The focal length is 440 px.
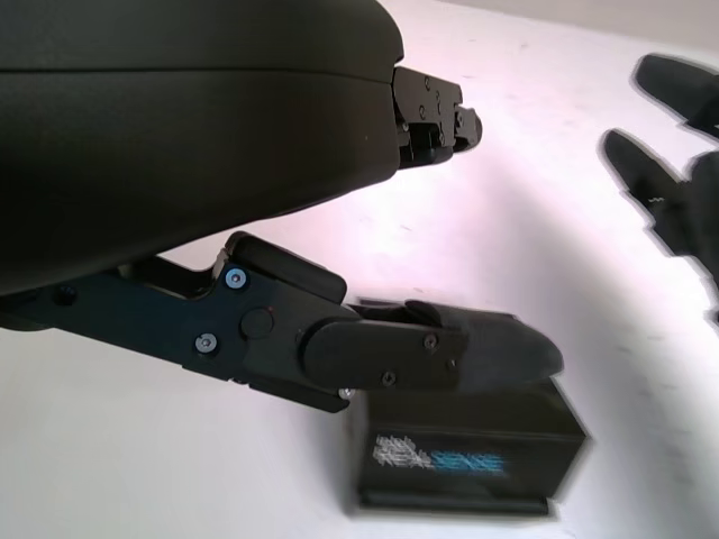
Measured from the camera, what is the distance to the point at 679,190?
9.62 inches

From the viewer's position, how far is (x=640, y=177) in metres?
0.260

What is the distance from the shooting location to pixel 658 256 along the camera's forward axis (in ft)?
1.095
